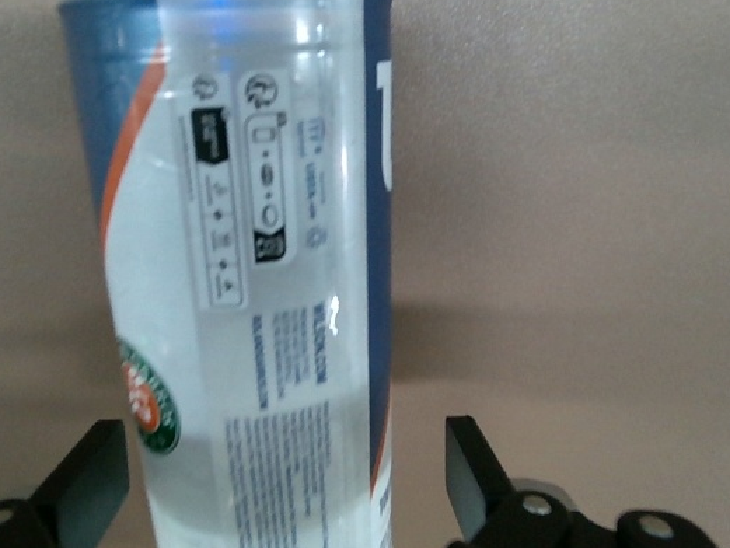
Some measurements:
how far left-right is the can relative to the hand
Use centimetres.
Left by 0.5 cm

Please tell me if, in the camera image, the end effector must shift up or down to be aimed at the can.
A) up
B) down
A

